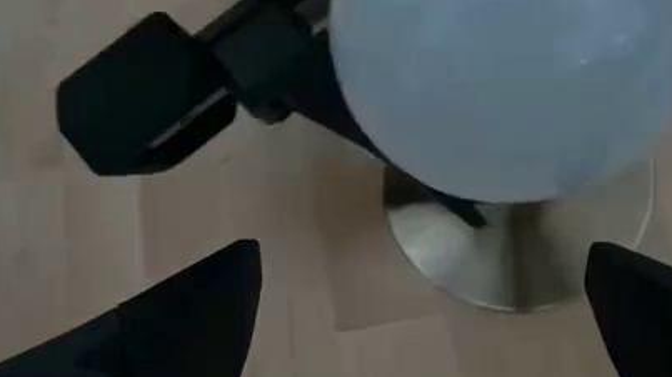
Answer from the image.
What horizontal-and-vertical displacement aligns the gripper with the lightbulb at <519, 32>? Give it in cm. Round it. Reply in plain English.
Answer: Relative to where the gripper currently aims, the lightbulb at <519, 32> lies 1 cm to the right and 5 cm up.
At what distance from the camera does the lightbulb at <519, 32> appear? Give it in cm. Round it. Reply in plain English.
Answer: Along the camera's viewing axis, the lightbulb at <519, 32> is 8 cm out.
